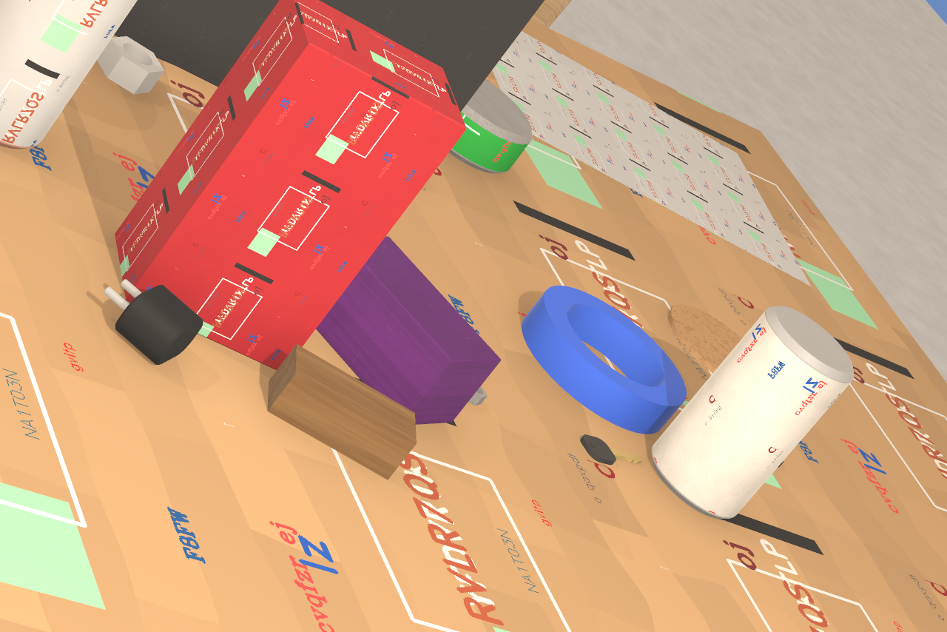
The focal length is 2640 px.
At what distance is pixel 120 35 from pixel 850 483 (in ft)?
1.899

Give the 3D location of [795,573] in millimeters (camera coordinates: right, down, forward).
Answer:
(196, 157, 1607)

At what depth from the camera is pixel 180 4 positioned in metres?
1.612

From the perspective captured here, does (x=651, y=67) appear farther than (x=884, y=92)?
No

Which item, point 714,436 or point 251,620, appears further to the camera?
point 714,436

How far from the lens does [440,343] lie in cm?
142.0

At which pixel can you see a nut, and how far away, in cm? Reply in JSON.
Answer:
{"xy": [130, 65], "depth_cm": 155.2}

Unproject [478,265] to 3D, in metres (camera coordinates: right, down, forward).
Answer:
(0.003, -0.032, 1.686)

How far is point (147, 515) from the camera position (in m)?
1.194

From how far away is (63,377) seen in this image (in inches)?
49.05

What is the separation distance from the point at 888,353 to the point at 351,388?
812 mm

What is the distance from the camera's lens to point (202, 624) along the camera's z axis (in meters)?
1.150

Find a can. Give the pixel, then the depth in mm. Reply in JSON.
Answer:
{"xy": [752, 412], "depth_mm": 1559}

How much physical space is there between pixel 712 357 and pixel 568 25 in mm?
3372

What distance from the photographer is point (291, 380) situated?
133.9 centimetres

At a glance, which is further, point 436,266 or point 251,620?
point 436,266

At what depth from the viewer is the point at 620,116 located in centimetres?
213.3

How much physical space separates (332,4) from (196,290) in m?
0.342

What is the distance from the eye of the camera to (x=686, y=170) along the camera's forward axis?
2127 mm
